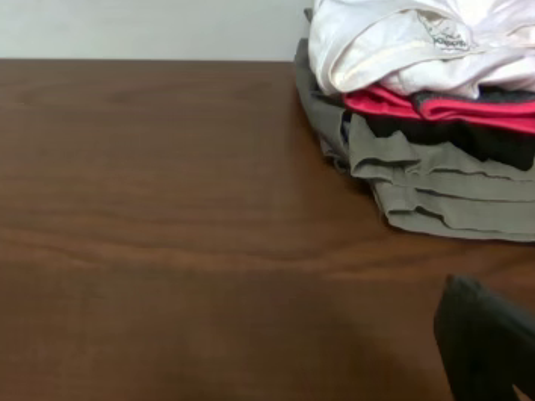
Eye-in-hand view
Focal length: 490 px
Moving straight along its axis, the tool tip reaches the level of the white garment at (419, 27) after 29 centimetres.
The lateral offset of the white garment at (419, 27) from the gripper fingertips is 16 centimetres right.
